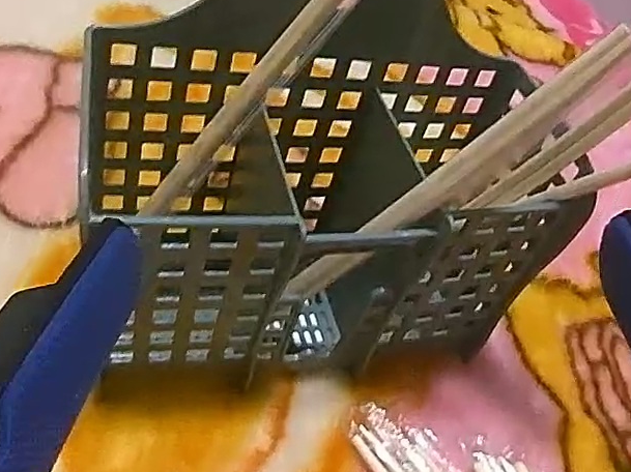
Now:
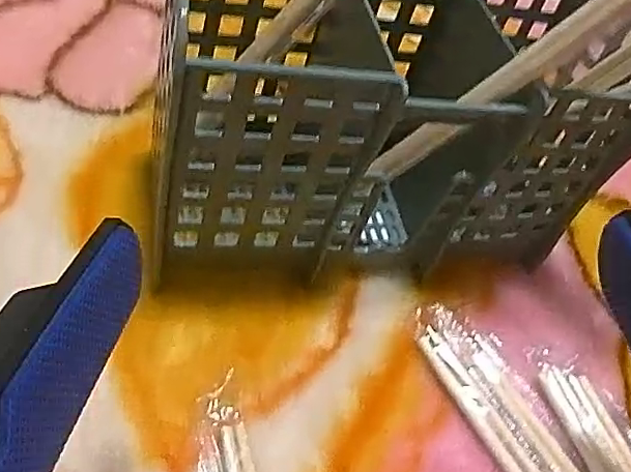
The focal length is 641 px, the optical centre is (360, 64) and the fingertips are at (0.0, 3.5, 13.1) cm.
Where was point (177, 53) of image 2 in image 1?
[91, 192]
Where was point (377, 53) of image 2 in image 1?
[280, 191]
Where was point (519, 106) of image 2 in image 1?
[427, 229]
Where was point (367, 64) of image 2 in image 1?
[267, 208]
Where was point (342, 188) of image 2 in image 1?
[261, 310]
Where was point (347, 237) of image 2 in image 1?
[275, 348]
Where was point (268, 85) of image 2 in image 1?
[174, 232]
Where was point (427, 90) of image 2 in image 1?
[347, 200]
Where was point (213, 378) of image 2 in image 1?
out of view
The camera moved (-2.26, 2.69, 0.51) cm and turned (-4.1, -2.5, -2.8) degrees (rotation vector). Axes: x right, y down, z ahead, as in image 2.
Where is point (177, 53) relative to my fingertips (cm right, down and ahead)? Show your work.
Match in image 1: (91, 192)
Lens distortion: too large to triangulate
Depth ~ 15.7 cm
Right of the camera = (x - centre x) * depth / focal length = (177 - 360) * 15.7 / 641 = -4.5 cm
Down from the camera = (y - centre y) * depth / focal length = (53 - 64) * 15.7 / 641 = -0.3 cm
Offset = (right, down, depth) - fingertips = (-4.5, -0.3, 15.7) - (0.0, 3.5, 13.1) = (-4.5, -3.8, 2.6) cm
Between the fingers? no
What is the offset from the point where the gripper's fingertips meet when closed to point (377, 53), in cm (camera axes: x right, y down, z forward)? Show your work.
Match in image 1: (280, 191)
Lens distortion: small
Without the rotation = (280, 191) rotated by (4.1, 2.5, 2.8) degrees = (304, 140)
Shift in y = 140 - 53 = 87 px
Pixels from centre = 140 - 64 = 76 px
Depth = (focal length * move down - pixels from centre * move ahead) / shift = (641 * 2.69 - 76 * 0.51) / 87 = (1724.29 - 38.76) / 87 = 1685.53 / 87 = 19.4 cm
Right of the camera = (x - centre x) * depth / focal length = (377 - 360) * 19.4 / 641 = 0.5 cm
Down from the camera = (y - centre y) * depth / focal length = (53 - 64) * 19.4 / 641 = -0.3 cm
Offset = (right, down, depth) - fingertips = (0.5, -0.3, 19.4) - (0.0, 3.5, 13.1) = (0.5, -3.8, 6.3) cm
Between the fingers? no
